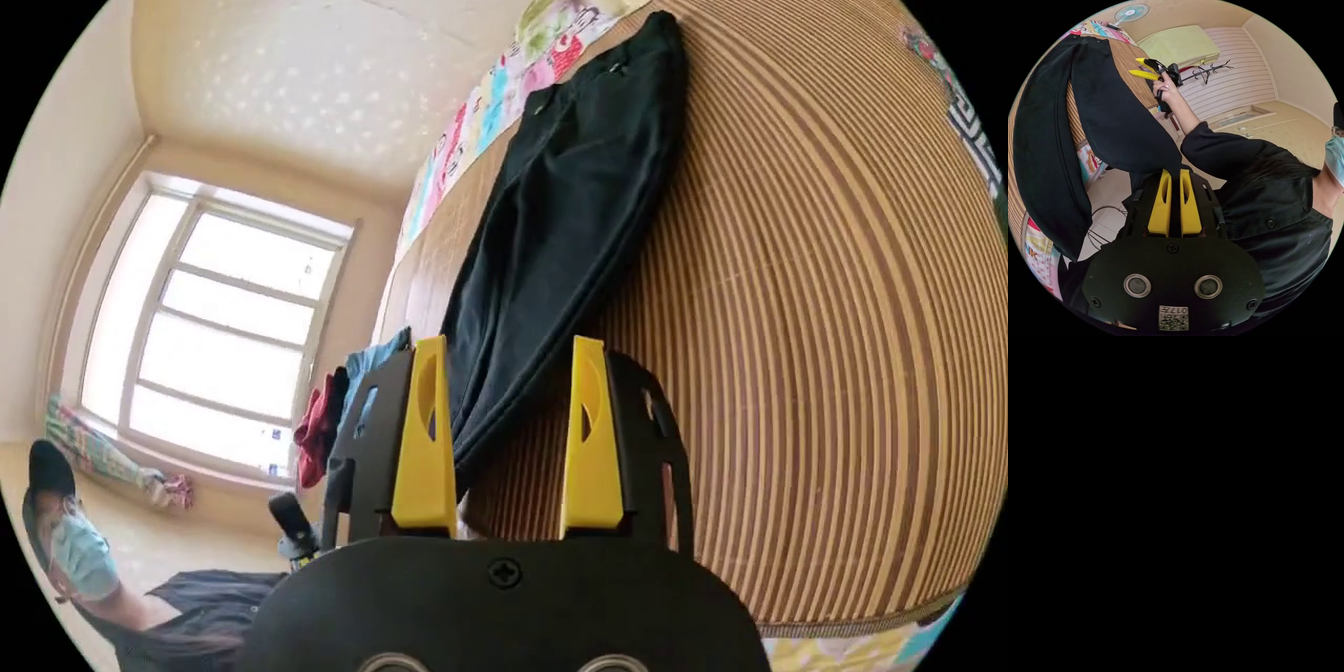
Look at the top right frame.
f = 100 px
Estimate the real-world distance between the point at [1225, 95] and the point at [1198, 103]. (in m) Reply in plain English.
A string stretched from the point at [1225, 95] to the point at [1198, 103] would measure 0.67m.
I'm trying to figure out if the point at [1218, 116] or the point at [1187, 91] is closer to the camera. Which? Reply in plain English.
Of the two, the point at [1218, 116] and the point at [1187, 91], the one nearest the camera is the point at [1187, 91].
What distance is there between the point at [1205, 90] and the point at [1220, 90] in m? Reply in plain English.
The distance of the point at [1205, 90] from the point at [1220, 90] is about 0.36m.
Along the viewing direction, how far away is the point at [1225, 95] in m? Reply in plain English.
The point at [1225, 95] appears at a camera distance of 1.73m.
